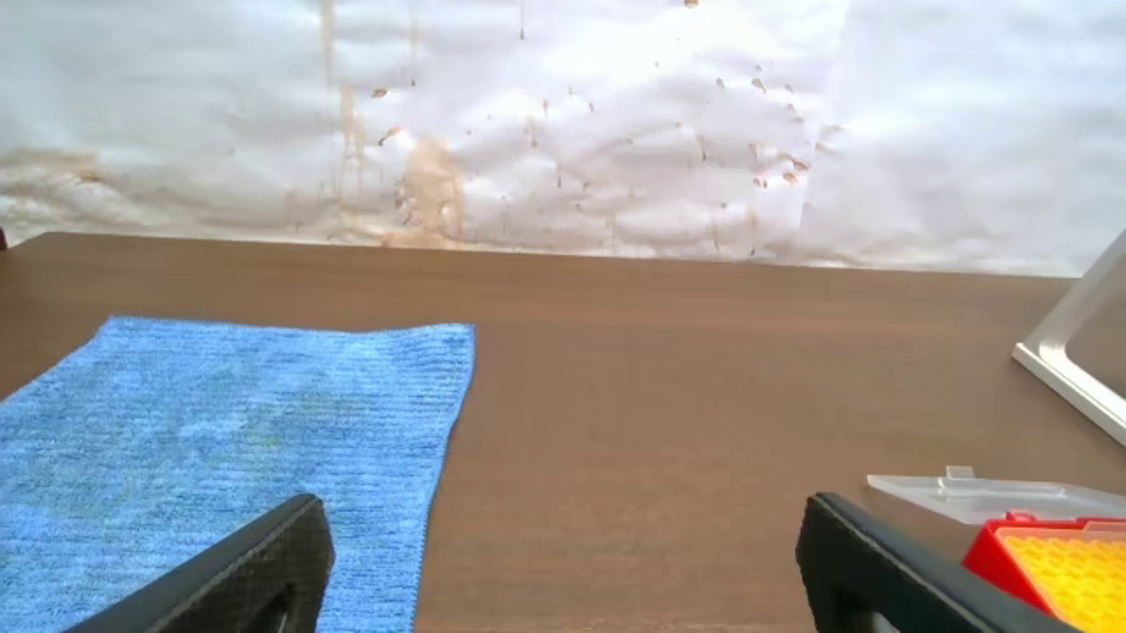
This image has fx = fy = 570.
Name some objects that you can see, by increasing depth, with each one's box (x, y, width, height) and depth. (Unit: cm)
red and yellow box: [962, 513, 164, 120], 22.8 cm
clear plastic lid: [867, 466, 259, 58], 33.6 cm
blue cloth: [0, 318, 475, 313], 34.0 cm
white metal stand: [1013, 232, 113, 213], 45.1 cm

